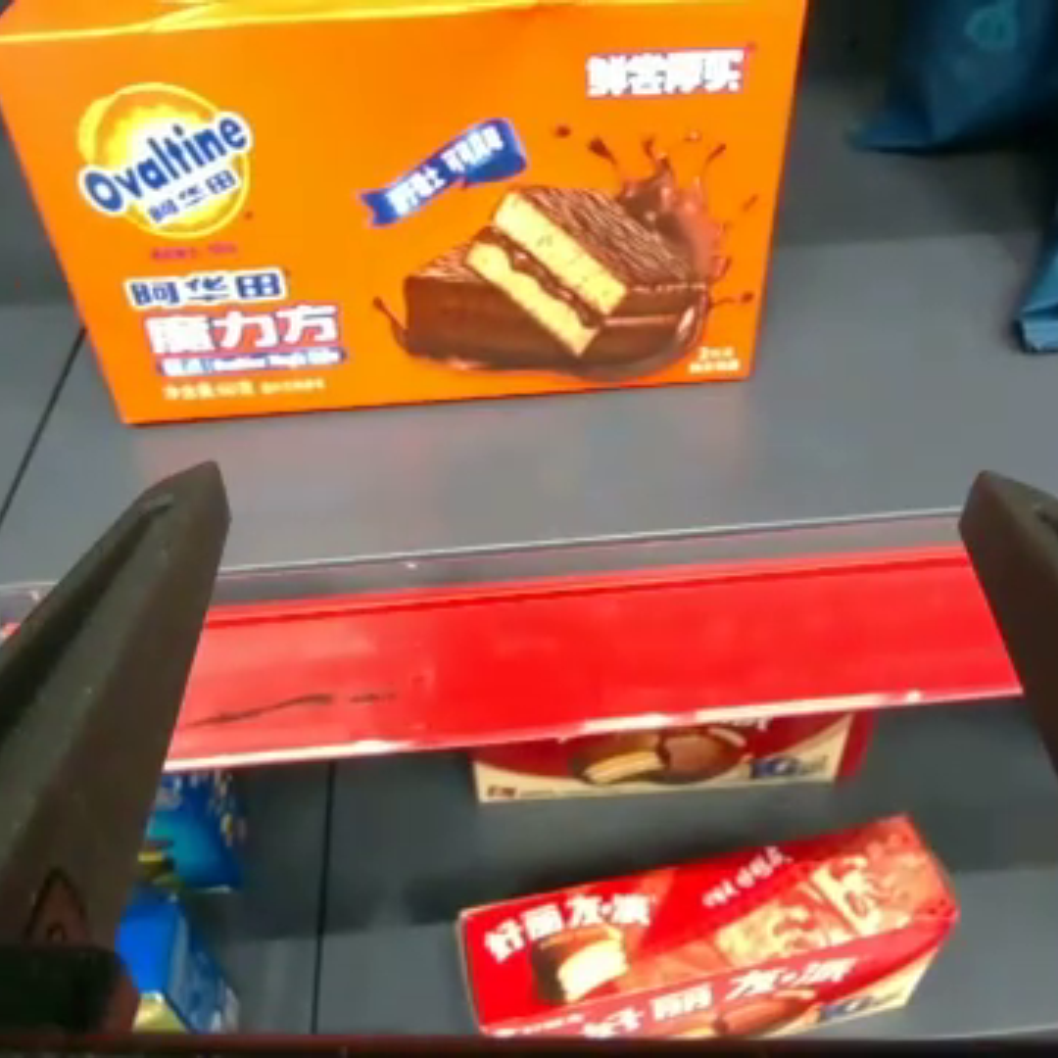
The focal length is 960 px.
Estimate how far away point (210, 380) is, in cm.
25.2
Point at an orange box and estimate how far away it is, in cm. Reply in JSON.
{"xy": [395, 207], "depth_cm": 22.4}
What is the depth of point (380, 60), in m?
0.202
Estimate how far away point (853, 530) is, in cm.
22.4
